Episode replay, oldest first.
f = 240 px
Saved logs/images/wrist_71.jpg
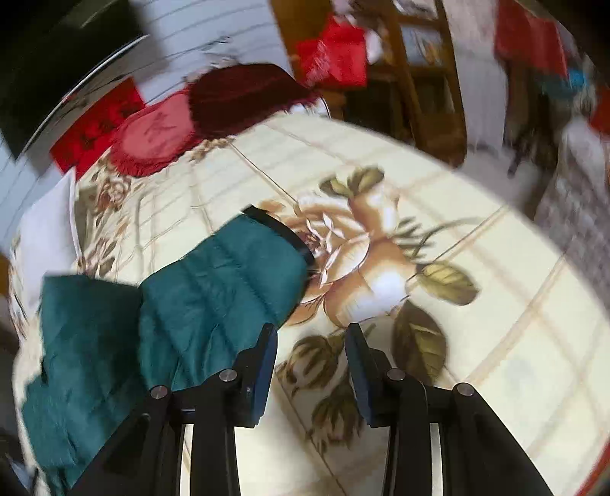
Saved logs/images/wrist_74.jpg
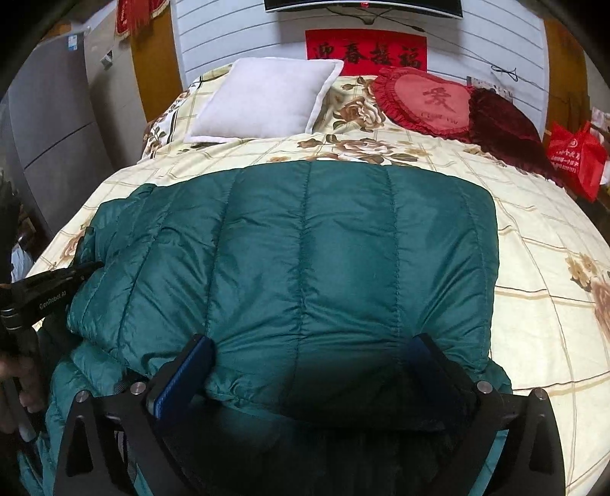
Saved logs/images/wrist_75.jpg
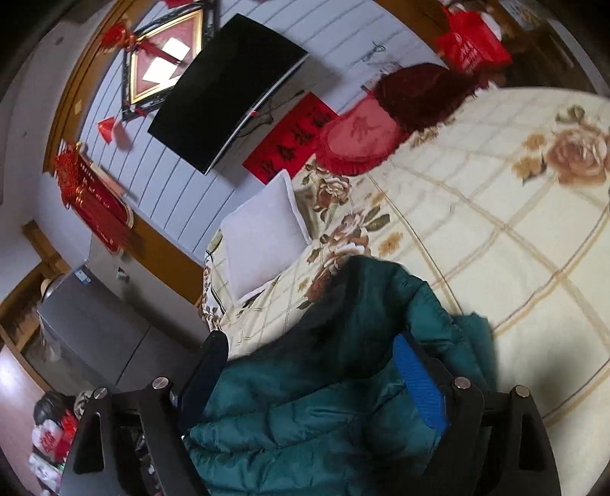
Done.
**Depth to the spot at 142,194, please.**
Somewhere near 1.124 m.

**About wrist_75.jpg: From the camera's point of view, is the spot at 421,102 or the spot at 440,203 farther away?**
I'd go with the spot at 421,102.

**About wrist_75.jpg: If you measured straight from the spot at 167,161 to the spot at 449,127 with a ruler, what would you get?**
About 1.292 m, straight-line.

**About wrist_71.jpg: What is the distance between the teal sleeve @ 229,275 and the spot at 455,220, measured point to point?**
Close to 0.235 m.

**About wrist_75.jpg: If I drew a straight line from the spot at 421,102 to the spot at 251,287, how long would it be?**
Estimated: 1.010 m.

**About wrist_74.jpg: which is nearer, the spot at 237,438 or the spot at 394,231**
The closer one is the spot at 237,438.

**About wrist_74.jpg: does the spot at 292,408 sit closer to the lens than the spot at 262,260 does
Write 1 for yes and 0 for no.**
1

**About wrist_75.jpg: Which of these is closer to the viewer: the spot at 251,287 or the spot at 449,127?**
The nearer one is the spot at 449,127.

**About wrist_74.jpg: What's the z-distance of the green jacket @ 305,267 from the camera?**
0.123 m from the camera.

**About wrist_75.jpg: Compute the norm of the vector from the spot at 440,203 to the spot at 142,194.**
The distance is about 1.490 m.

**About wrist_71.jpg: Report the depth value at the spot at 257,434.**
I'd estimate 0.148 m.

